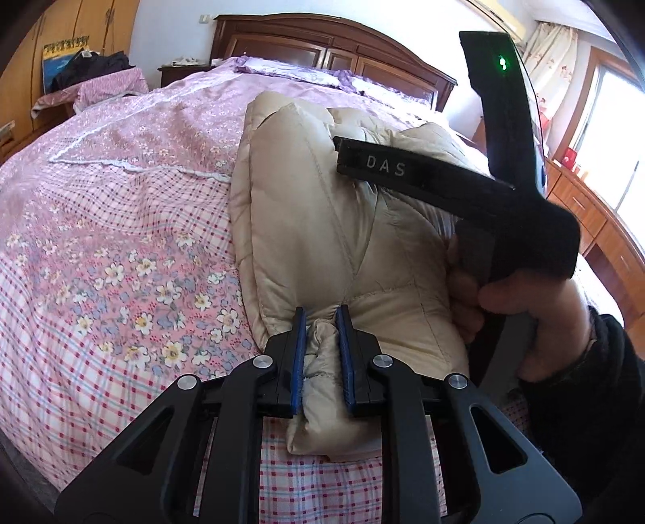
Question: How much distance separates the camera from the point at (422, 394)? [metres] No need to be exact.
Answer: 0.06

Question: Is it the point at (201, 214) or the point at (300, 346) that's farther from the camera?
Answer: point at (201, 214)

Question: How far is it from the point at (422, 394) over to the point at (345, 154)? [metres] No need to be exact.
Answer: 0.12

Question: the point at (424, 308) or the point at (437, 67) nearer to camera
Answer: point at (424, 308)

